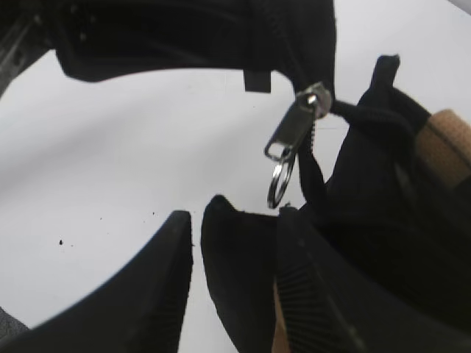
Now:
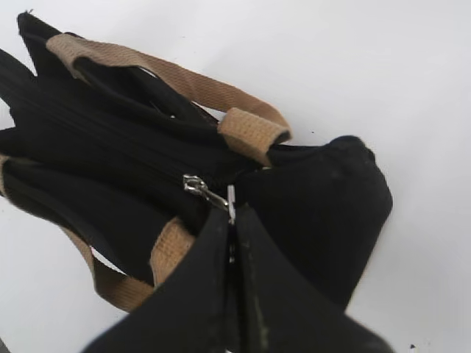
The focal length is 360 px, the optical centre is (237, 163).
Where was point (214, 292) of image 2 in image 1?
on the gripper
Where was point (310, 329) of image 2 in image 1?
on the gripper
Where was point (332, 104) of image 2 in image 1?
out of view
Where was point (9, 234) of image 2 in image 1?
[103, 236]
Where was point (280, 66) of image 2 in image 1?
out of view
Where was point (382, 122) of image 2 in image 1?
out of view
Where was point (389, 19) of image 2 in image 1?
out of view
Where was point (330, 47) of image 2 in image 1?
out of view
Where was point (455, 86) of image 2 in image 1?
out of view
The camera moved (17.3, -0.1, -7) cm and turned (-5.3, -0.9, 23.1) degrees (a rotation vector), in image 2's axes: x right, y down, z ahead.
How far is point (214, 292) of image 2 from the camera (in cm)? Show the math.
Match in image 1: it moves with the camera, so can't triangulate
Depth by eye ≈ 7.3 cm
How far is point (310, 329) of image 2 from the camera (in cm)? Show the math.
Match in image 1: it moves with the camera, so can't triangulate
Depth by eye ≈ 6.0 cm
